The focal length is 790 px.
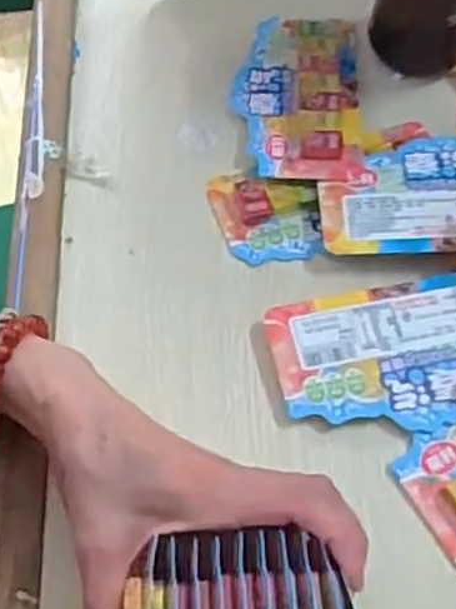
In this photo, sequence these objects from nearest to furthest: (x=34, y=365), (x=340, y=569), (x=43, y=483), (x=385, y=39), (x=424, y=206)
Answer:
(x=340, y=569)
(x=34, y=365)
(x=43, y=483)
(x=424, y=206)
(x=385, y=39)

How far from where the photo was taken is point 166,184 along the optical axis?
0.469 meters

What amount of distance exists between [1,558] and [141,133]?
262 millimetres

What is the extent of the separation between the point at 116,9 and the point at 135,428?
332 millimetres

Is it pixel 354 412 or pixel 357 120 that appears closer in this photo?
pixel 354 412

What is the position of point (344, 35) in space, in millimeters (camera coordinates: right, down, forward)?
(77, -178, 518)

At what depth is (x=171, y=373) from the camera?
414 mm

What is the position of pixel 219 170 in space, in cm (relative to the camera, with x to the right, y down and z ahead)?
(-0.5, -8.1, 47.3)

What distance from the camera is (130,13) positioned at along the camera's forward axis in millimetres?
545

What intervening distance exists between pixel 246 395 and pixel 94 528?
0.373 ft

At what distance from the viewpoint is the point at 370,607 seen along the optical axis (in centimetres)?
37.7

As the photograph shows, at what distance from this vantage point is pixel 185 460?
1.132ft

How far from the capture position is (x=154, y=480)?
13.15 inches

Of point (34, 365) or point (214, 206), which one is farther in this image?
point (214, 206)

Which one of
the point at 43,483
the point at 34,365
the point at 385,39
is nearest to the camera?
the point at 34,365

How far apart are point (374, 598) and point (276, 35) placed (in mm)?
346

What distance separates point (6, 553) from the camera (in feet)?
1.189

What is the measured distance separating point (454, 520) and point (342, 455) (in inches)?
2.35

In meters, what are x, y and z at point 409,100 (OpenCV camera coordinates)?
(0.115, -0.129, 0.499)

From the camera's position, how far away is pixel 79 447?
0.334 m

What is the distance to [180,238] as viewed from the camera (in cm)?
45.2

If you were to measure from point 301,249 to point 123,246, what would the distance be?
0.336 ft
